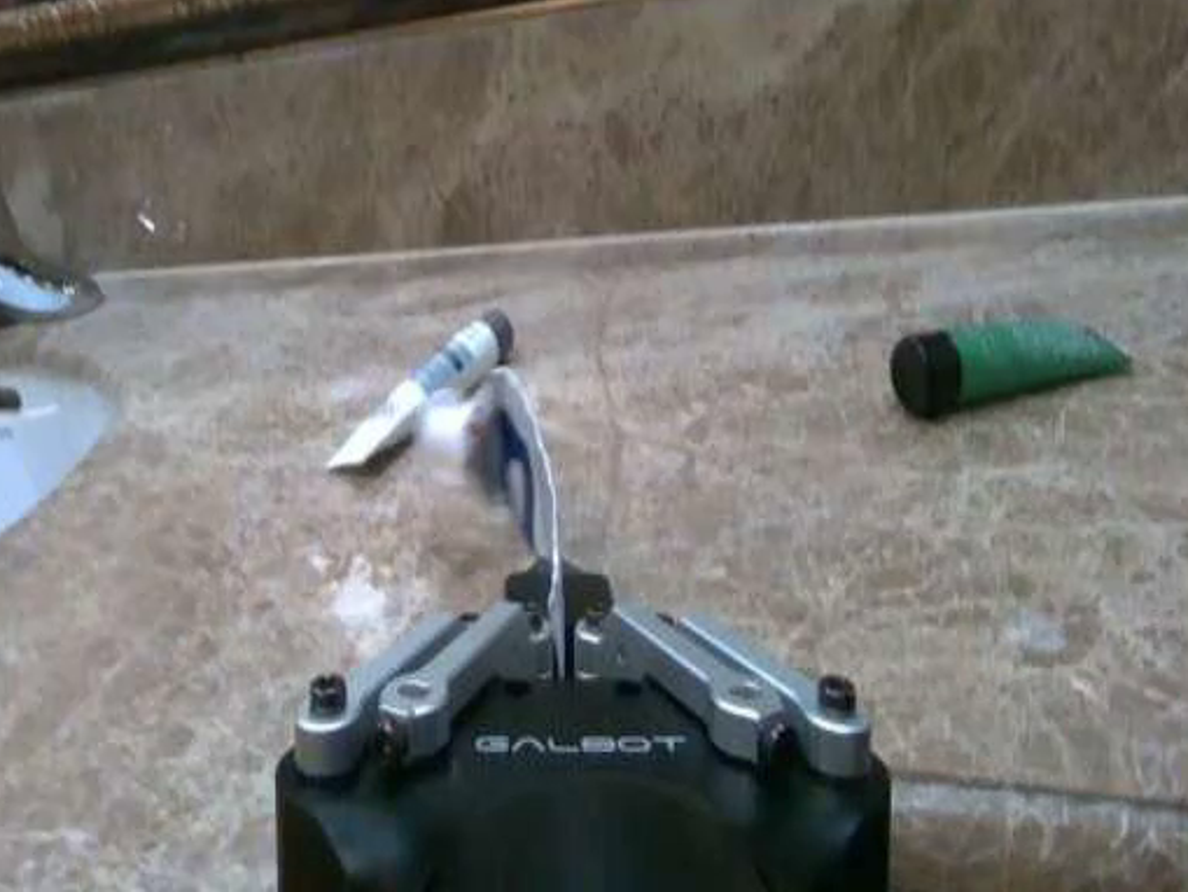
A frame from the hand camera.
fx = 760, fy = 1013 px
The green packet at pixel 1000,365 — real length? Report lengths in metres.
0.093 m.
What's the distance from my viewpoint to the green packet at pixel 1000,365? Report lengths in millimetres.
316 mm.
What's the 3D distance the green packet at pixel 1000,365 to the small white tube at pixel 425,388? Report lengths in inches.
10.0 in.
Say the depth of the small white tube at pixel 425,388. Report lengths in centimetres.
37.5 cm.
